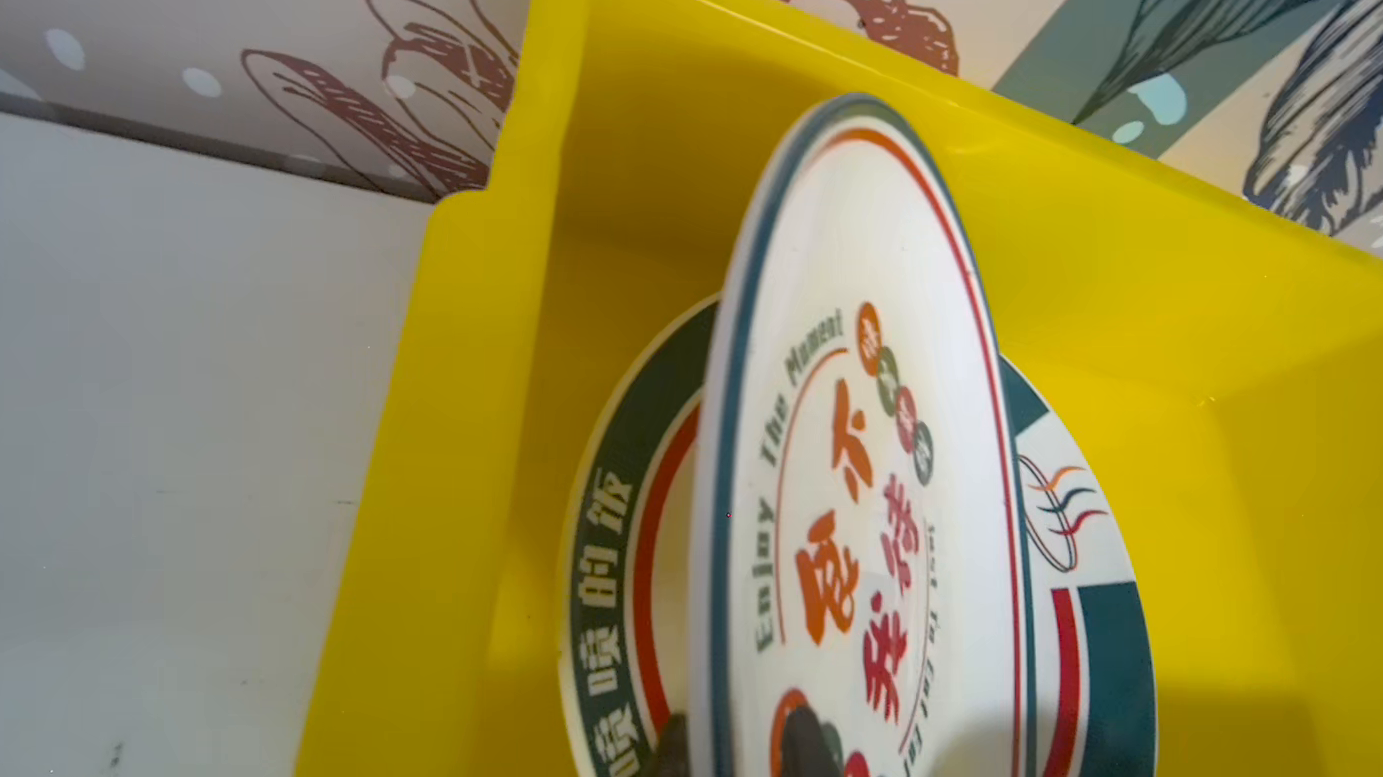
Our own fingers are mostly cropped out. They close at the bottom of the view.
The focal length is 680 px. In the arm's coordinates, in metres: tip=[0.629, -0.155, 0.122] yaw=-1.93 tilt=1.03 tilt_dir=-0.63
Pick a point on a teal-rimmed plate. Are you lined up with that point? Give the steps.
Teal-rimmed plate: pixel (1101, 707)
Spot straight below the gripper: (609, 753)
Error right in the image ≈ 0.162 m
Error up in the image ≈ 0.010 m
Image right, in the arm's axes = (cos(yaw), sin(yaw)) = (cos(-1.93), sin(-1.93)) = (-0.352, -0.936)
Image up, in the arm's axes = (-sin(yaw), cos(yaw)) = (0.936, -0.352)
Move = error right * image right + error up * image up = 0.162 * (-0.352, -0.936) + 0.010 * (0.936, -0.352) = (-0.048, -0.155) m
Target = tip + move = (0.629, -0.155) + (-0.048, -0.155) = (0.581, -0.310) m
Length of the move = sqrt((-0.048)^2 + (-0.155)^2) = 0.162 m
Lined up (within 0.02 m)? 0.162 >= 0.02, so no
